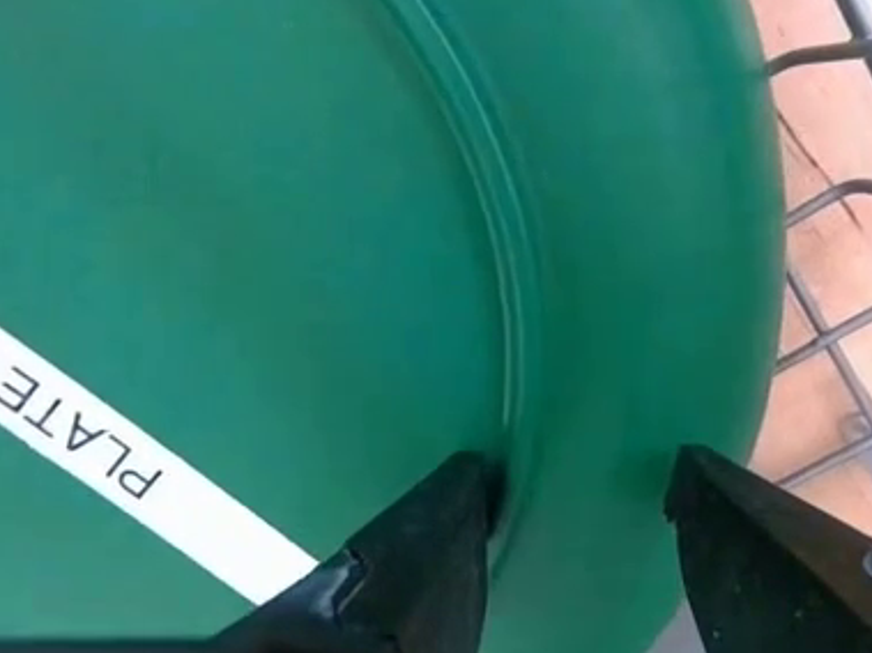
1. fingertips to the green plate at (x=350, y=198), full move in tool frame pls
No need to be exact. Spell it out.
three centimetres to the left; four centimetres up; two centimetres forward
